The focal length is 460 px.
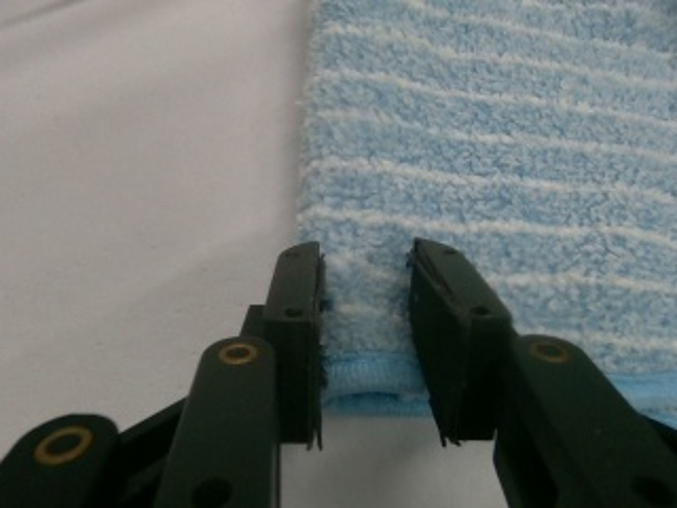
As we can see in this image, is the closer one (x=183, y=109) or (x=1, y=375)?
(x=1, y=375)

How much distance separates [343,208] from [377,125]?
0.029m

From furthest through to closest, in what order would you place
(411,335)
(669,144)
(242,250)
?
(669,144), (242,250), (411,335)

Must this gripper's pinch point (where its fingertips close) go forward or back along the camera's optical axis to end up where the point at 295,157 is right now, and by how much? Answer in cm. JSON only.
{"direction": "forward", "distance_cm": 2.2}

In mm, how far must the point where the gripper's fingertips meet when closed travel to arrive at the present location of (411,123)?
47

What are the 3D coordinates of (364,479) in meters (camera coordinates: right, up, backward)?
(0.006, -0.052, -0.106)

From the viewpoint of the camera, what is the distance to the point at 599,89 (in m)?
0.150

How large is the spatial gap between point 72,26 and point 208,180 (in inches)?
2.77

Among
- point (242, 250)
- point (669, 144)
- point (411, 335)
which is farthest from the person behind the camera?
point (669, 144)

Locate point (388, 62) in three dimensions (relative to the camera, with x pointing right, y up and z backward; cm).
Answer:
(1.4, 5.6, -13.4)

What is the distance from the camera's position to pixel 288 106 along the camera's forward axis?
143mm

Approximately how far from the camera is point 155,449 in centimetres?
6.3

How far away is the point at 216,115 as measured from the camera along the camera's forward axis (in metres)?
0.137

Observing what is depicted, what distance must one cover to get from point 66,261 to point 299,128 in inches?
2.96

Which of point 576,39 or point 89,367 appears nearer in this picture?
point 89,367

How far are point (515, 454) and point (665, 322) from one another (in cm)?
6.9

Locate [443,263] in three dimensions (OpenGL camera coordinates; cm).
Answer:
(2.0, -0.2, -8.9)

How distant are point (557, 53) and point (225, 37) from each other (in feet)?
0.360

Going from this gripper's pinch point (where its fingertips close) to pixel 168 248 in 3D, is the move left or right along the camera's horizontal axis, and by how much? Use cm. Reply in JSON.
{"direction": "left", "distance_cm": 5.0}

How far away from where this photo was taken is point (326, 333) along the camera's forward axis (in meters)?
0.095

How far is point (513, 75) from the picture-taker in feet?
0.478

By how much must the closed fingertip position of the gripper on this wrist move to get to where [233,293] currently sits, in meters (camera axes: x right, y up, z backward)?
(-0.032, -0.003, -0.004)

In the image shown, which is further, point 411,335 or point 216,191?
point 216,191

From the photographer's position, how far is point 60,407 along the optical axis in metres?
0.100

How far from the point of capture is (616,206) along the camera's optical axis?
12.8cm

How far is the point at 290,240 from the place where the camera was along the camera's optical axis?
12.3cm

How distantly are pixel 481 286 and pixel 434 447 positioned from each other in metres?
0.052
